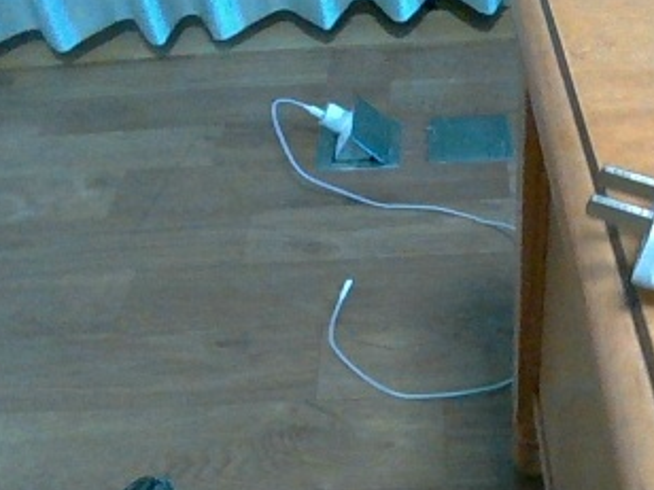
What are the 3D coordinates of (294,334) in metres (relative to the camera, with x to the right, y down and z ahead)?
(-0.036, 0.102, 0.966)

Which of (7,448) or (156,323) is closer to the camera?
(7,448)

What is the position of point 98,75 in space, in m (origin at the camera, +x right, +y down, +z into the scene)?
(-0.376, -0.279, 1.509)

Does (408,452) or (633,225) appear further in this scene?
(408,452)

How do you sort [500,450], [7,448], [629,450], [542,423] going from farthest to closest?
[7,448], [500,450], [542,423], [629,450]

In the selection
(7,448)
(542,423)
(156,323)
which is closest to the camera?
(542,423)

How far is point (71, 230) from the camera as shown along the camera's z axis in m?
1.173

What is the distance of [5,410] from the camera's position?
3.068 feet

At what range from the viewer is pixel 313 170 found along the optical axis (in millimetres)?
1212

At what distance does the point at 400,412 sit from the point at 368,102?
2.053ft

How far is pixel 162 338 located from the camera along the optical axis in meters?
0.988

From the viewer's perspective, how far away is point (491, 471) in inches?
30.77

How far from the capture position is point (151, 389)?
928mm

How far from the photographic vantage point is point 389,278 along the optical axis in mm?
1015

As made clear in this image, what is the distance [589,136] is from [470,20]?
1.317m

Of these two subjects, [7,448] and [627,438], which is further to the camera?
[7,448]

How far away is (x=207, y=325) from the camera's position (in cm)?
99.4

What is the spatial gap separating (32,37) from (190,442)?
99.0 centimetres

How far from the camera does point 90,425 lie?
2.959 ft

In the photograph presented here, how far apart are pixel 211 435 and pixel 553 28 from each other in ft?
2.092

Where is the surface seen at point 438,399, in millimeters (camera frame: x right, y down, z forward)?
(115, 160, 861)

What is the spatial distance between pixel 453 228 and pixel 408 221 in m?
0.060

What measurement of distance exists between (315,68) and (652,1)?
3.725 feet
